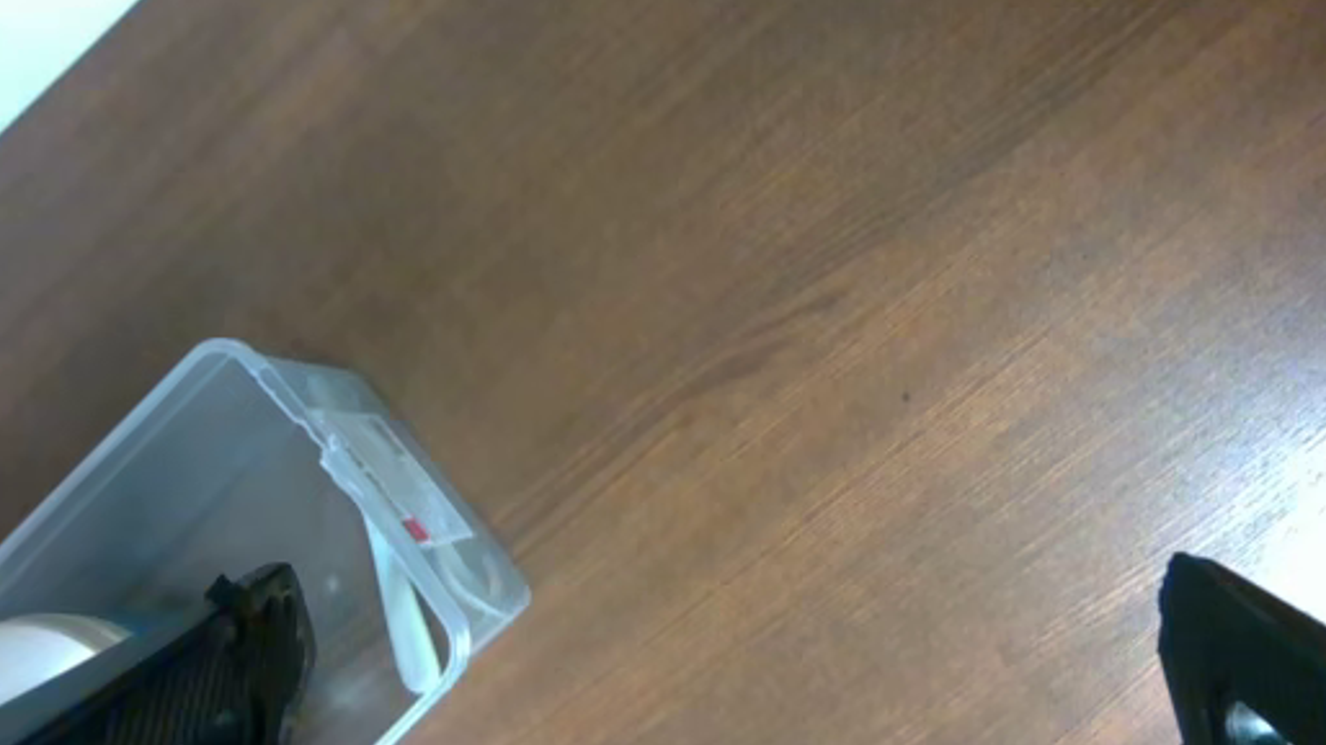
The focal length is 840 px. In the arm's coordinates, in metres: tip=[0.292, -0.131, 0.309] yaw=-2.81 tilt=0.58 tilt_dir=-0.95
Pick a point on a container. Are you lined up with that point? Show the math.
Container: at (259, 470)
Where the gripper would land: (833, 458)
Error right in the image ≈ -0.316 m
Error up in the image ≈ -0.014 m
Image right, in the arm's axes = (cos(yaw), sin(yaw)) = (cos(-2.81), sin(-2.81)) = (-0.946, -0.326)
Image up, in the arm's axes = (-sin(yaw), cos(yaw)) = (0.326, -0.946)
Move = error right · image right + error up · image up = -0.316 · (-0.946, -0.326) + (-0.014) · (0.326, -0.946) = (0.294, 0.116) m
New position = tip + move = (0.292, -0.131) + (0.294, 0.116) = (0.586, -0.015) m
Length of the move = √(0.294² + 0.116²) = 0.316 m
Lined up (within 0.02 m)? 0.316 ≥ 0.02, so no
